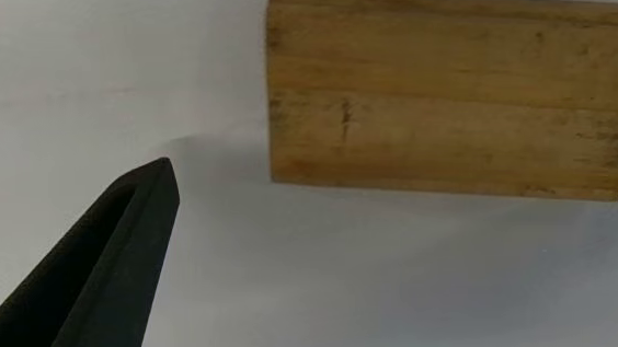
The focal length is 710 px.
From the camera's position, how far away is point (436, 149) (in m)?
0.117

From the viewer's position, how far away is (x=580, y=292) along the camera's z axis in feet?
0.498

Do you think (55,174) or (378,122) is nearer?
(378,122)

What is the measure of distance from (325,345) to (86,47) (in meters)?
0.085

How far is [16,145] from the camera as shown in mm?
150

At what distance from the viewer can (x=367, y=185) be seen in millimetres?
122

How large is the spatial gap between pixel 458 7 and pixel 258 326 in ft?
0.302

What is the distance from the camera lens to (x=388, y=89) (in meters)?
0.113

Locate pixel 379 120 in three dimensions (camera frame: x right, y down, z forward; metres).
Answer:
(0.012, -0.008, 0.116)

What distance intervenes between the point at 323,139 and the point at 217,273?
56 millimetres

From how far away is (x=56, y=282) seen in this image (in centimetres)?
9.9

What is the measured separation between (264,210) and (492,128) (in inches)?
2.24

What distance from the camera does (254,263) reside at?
6.28 inches

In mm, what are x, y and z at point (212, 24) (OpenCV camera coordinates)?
(-17, -27, 134)

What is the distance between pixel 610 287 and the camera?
5.91 inches
